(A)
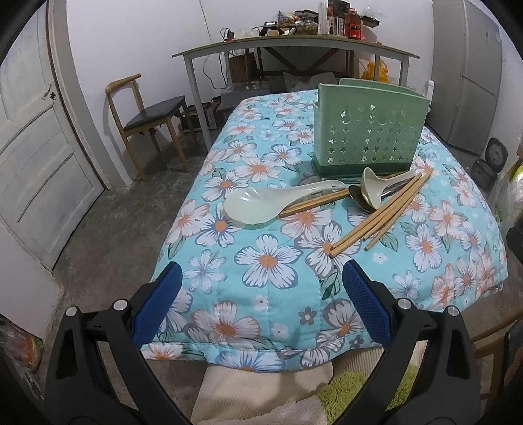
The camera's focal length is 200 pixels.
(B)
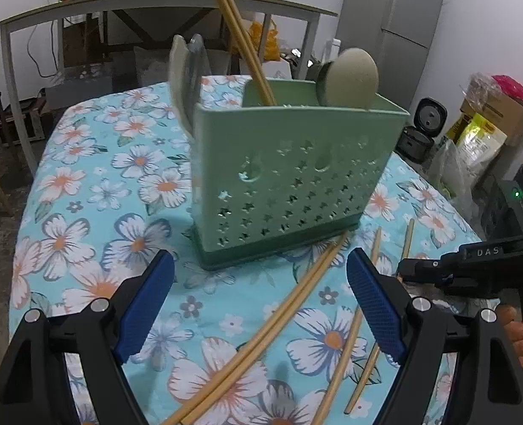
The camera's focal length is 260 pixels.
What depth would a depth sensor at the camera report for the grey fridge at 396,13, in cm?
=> 126.8 centimeters.
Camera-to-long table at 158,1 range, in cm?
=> About 52.2 centimeters from the camera.
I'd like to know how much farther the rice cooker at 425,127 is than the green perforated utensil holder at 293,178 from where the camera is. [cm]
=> Estimated 133.0 centimeters.
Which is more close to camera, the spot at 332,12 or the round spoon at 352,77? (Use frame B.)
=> That would be the round spoon at 352,77.
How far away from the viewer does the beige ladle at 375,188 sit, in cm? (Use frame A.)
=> It's 24.8 centimeters away.
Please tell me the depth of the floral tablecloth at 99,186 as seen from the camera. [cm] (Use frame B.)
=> Depth: 25.3 centimeters.
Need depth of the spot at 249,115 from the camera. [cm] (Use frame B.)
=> Somewhere near 13.8 centimeters.
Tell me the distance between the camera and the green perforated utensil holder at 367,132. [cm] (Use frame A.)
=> It's 23.9 centimeters away.
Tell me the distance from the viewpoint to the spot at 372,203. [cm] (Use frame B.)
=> Approximately 31.6 centimeters.
